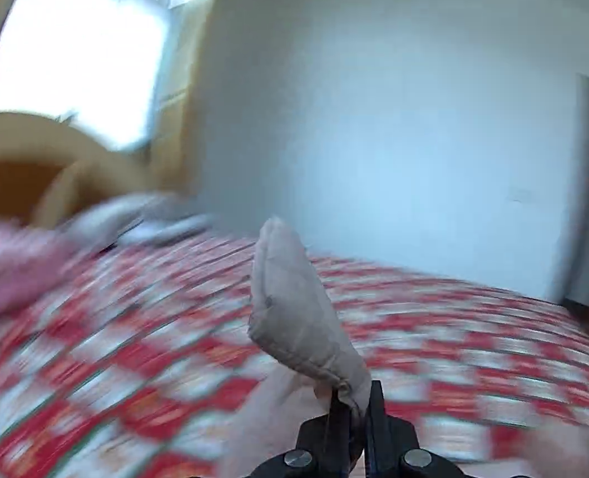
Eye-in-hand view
Query: The bed at (71,419): more than 0.48m from the lens or not?
Result: Nope.
Query: Say the depth of pixel (163,93). Report lengths in metres. No need to be exact.
Result: 1.8m.
Query: Which of pixel (309,212) or pixel (138,395) is the shorter distance from the camera?
Result: Pixel (138,395).
Query: Give me the range from the camera to pixel (179,276). Report lengths in metres. No need to be exact.
Result: 0.9m.
Query: How far is pixel (397,232) from me, looking through this camera in metres? No need to be exact.
Result: 2.0m.
